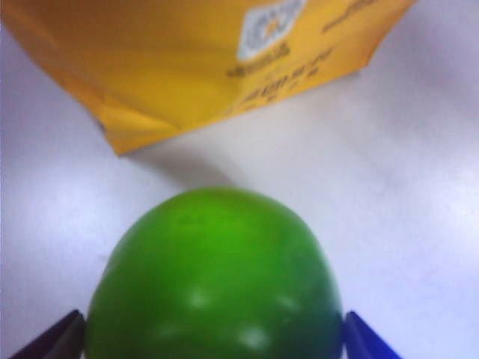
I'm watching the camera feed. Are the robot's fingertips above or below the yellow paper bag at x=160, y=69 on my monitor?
The robot's fingertips appear below the yellow paper bag at x=160, y=69 in the 2D image.

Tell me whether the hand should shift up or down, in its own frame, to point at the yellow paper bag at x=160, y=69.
Move up.

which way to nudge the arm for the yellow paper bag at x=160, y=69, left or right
For the yellow paper bag at x=160, y=69, it's left.

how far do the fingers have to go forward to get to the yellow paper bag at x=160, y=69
The yellow paper bag at x=160, y=69 is 2.7 cm ahead.

